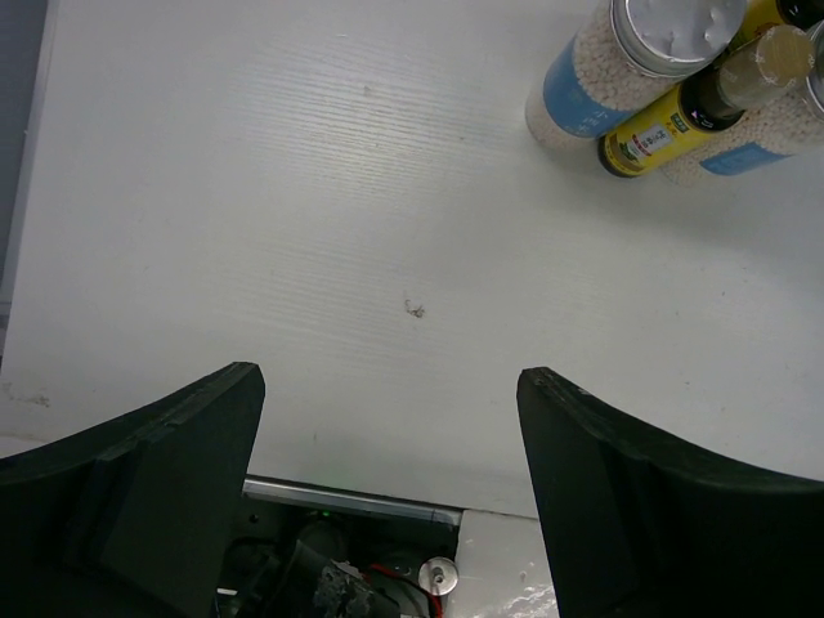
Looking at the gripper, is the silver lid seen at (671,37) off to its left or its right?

right

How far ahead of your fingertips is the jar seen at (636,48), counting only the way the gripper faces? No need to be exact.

approx. 15cm

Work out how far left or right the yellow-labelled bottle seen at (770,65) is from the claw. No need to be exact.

16cm to the right

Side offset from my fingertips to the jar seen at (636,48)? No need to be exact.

11cm to the right

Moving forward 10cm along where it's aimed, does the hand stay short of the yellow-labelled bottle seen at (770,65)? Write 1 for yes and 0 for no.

1

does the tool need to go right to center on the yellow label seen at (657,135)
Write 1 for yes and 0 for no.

1

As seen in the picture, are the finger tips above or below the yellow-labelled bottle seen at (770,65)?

below

